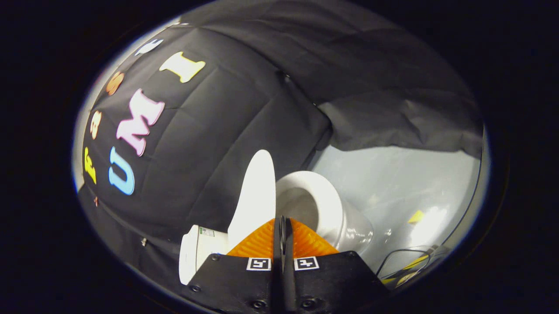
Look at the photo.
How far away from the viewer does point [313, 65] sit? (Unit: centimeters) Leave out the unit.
47.2
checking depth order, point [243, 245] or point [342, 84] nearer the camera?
point [243, 245]
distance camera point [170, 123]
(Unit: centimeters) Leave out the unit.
48.2
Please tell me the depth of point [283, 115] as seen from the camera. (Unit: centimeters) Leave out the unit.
66.4
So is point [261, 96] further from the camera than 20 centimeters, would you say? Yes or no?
yes
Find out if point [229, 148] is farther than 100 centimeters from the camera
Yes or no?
no
